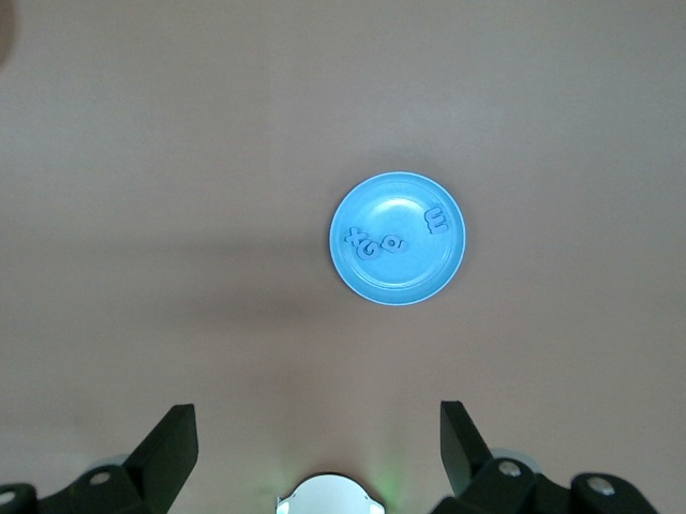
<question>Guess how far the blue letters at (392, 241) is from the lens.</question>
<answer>about 24.5in</answer>
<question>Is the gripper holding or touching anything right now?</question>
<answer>No, the gripper's fingers are open and it isn't holding anything.</answer>
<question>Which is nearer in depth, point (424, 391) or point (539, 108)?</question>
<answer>point (539, 108)</answer>
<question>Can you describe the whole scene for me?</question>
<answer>A round blue plate with a few blue letters on it sits on a plain greyish-tan surface. Two black gripper fingers reach in from the bottom corners, with a rounded white part between them at the bottom edge.</answer>
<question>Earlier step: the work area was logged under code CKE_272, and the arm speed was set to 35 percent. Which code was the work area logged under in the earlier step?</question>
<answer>The work area was logged under code CKE_272.</answer>
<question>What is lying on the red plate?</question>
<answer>The plate is blue, not red, and it has a few blue letters on it.</answer>
